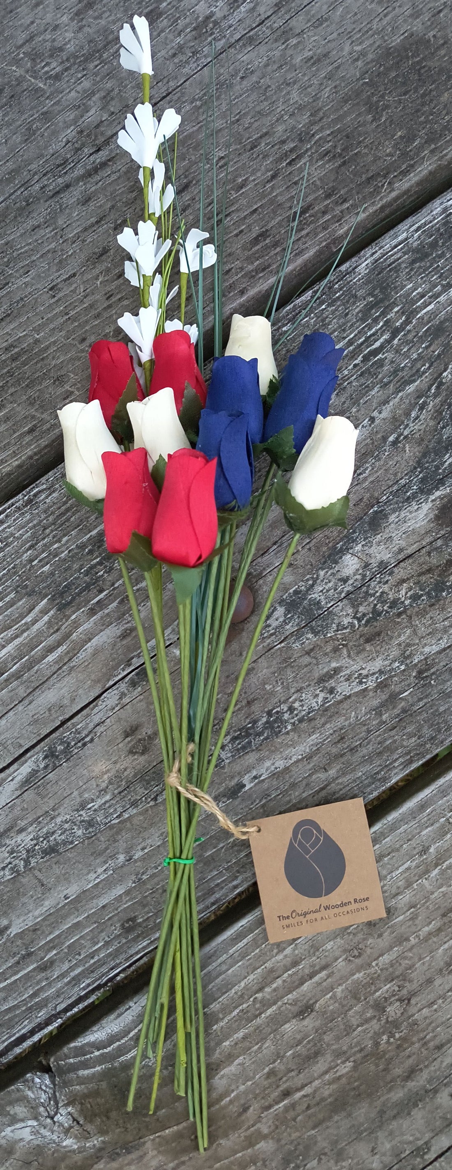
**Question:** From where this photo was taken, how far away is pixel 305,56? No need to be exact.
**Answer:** Pixel 305,56 lies at roughly 45 cm from the camera.

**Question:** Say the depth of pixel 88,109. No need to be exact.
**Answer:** The z-distance from the camera to pixel 88,109 is 45 cm.

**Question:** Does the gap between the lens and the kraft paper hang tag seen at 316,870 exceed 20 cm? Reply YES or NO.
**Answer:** YES.

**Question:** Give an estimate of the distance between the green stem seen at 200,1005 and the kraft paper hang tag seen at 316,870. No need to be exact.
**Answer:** The actual distance between the green stem seen at 200,1005 and the kraft paper hang tag seen at 316,870 is close to 8 cm.

